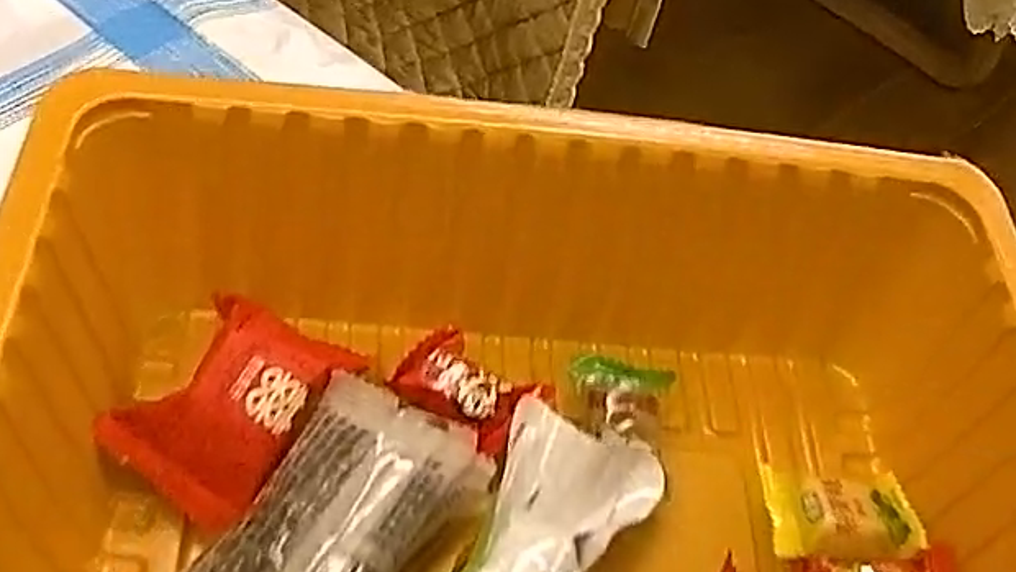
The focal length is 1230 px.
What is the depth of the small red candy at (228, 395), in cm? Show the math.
Physical span ≈ 5.5 cm
Edges: (153, 485), (288, 325)
Span in pixels = √((288 − 153)² + (485 − 325)²) = 209 px
Depth = focal length × physical span / span in pixels = 1230 × 5.5 / 209 = 32.4 cm
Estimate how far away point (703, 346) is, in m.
0.363
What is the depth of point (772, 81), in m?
1.761
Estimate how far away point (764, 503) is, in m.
0.326
